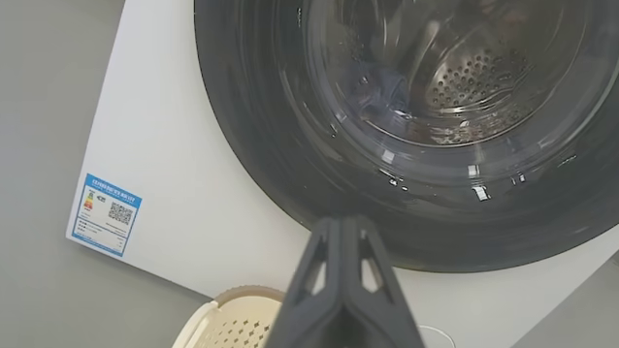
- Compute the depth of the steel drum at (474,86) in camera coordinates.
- 17.7 inches
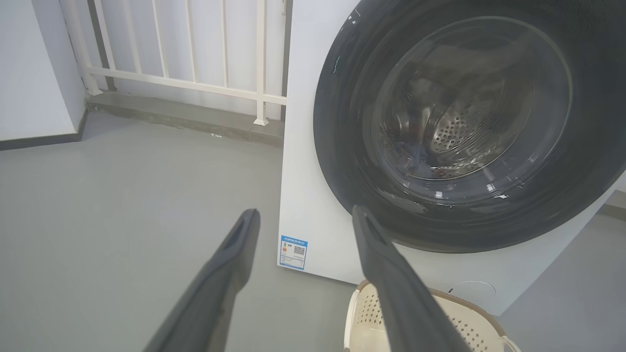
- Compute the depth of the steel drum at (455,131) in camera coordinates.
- 15.5 inches
